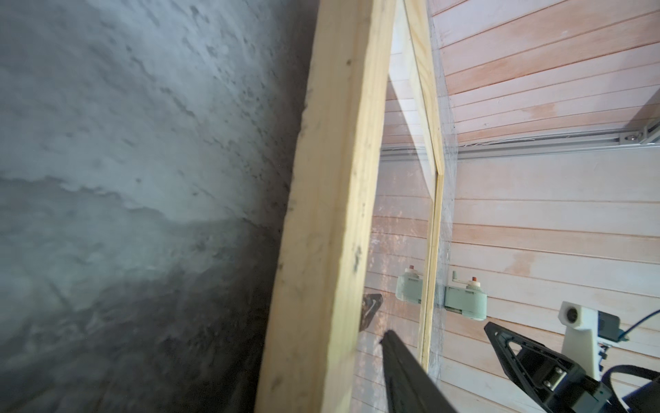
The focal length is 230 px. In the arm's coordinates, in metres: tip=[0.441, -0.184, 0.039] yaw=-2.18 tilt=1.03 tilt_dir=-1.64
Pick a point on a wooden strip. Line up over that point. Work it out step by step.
Wooden strip: at (340, 231)
Going straight down, the gripper lands at: (278, 330)
Gap right in the picture ≈ -0.018 m, ignoring height (the point only appears right of the landing spot because of the viewpoint)
Gap up in the picture ≈ 0.046 m
Picture right, in the arm's axes = (cos(yaw), sin(yaw)) = (cos(-2.18), sin(-2.18)) = (-0.572, -0.820)
Picture up, in the arm's axes = (-sin(yaw), cos(yaw)) = (0.820, -0.572)
Move = gap right × picture right + gap up × picture up = -0.018 × (-0.572, -0.820) + 0.046 × (0.820, -0.572) = (0.048, -0.012) m
New position = tip + move = (0.441, -0.184) + (0.048, -0.012) = (0.489, -0.196) m
Distance to move = √(0.048² + (-0.012)²) = 0.049 m
Lined up before the move (within 0.02 m)? 0.049 ≥ 0.02, so no
